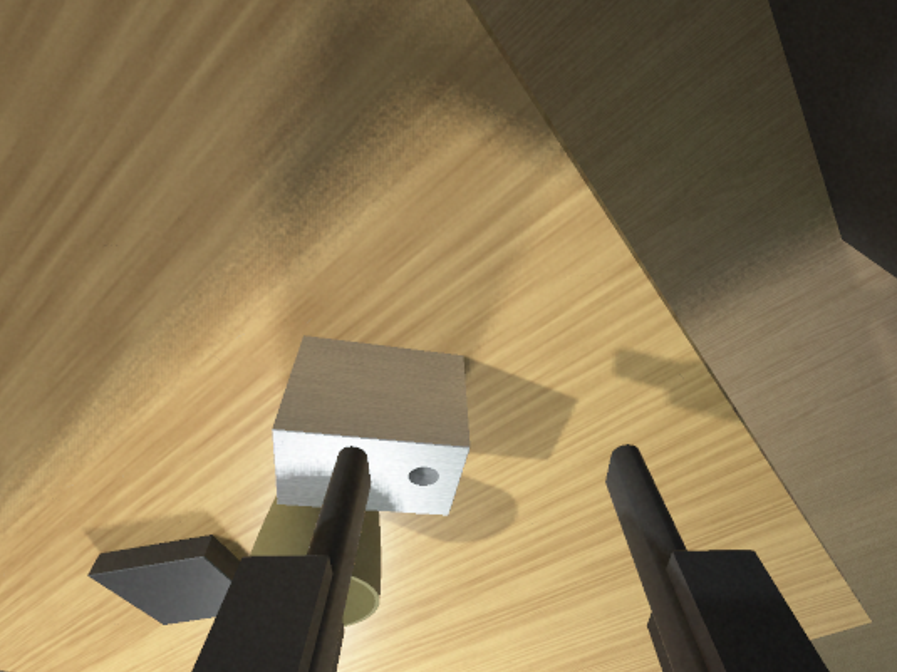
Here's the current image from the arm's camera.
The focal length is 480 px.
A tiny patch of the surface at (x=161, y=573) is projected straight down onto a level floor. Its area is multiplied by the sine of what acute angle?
89 deg

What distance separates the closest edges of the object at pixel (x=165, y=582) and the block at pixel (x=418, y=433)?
0.175 m

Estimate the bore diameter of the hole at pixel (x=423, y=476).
0.016 m

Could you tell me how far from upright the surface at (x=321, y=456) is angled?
90 deg

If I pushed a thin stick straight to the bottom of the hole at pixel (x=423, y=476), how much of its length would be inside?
0.007 m

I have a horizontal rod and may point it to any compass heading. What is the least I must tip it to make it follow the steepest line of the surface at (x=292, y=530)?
86 deg

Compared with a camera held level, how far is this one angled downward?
53 deg

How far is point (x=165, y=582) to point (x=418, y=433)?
0.321 m

